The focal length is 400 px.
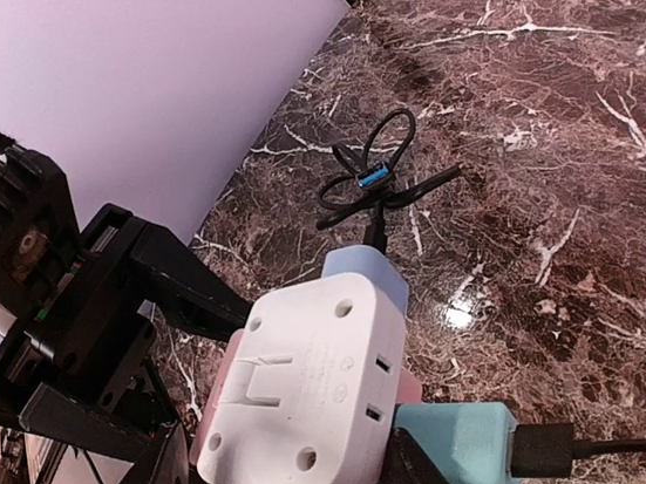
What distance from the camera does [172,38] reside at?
52.4 cm

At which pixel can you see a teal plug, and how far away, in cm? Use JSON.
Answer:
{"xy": [455, 450], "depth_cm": 9.2}

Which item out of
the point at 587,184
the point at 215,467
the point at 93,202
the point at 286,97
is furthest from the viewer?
the point at 286,97

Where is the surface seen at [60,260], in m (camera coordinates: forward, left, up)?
(0.102, 0.078, -0.006)

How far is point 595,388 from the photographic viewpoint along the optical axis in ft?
0.717

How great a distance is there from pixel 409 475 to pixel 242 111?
0.642 m

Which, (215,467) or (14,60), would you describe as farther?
(14,60)

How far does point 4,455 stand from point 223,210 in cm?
109.5

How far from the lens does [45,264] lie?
9.7cm

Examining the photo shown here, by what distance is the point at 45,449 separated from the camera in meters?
0.670

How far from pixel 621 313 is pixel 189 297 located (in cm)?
27.5

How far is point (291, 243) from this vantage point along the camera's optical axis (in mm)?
463

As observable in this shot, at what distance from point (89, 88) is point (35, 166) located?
525 millimetres

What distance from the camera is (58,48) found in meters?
0.427

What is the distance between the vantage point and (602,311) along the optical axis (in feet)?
0.776

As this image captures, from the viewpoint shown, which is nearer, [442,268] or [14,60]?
[442,268]

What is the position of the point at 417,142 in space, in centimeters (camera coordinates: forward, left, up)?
(40.9, -10.1, 10.5)

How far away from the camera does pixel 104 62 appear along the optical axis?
0.477 m
